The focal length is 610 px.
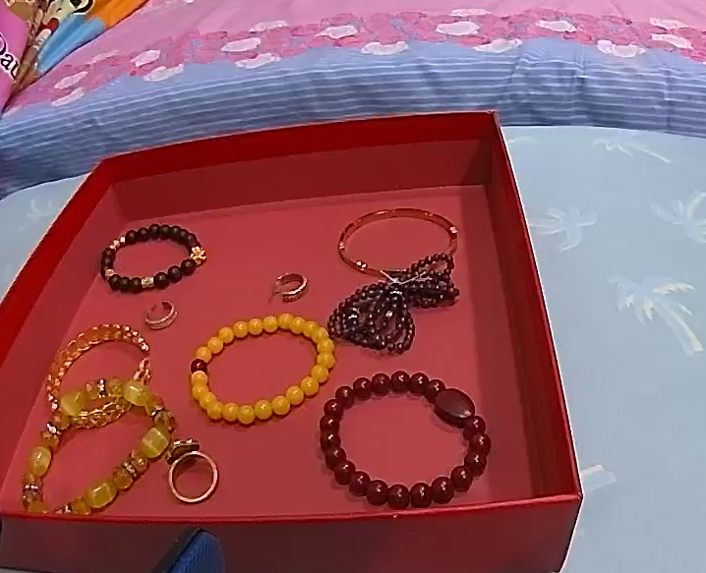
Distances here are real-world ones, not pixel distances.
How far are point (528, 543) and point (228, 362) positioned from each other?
6.27 inches

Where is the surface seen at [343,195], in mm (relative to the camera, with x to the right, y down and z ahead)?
(-6, -54, 357)

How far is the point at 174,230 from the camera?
35.0cm

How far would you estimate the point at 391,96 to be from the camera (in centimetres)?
44.6

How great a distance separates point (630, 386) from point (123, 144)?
445mm

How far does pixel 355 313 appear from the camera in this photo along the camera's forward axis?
0.896ft

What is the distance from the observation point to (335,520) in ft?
0.484

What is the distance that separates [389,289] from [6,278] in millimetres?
275

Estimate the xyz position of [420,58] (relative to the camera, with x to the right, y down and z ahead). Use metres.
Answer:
(0.045, -0.175, 0.441)

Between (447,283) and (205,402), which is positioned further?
(447,283)

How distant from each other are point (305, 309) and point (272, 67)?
0.863ft

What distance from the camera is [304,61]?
467 millimetres

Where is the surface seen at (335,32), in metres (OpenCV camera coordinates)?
(-0.023, -0.230, 0.522)

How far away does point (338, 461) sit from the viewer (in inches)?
8.42

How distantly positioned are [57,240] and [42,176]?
0.860 feet

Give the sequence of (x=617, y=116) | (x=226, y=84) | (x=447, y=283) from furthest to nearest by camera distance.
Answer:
1. (x=226, y=84)
2. (x=617, y=116)
3. (x=447, y=283)

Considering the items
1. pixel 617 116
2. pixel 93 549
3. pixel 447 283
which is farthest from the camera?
pixel 617 116

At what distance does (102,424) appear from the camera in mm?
250

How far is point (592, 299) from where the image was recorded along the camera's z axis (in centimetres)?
26.3

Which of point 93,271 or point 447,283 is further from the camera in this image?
point 93,271

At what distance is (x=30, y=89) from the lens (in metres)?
0.577

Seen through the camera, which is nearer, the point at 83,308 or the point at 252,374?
the point at 252,374

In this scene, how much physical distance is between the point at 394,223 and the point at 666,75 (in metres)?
0.255
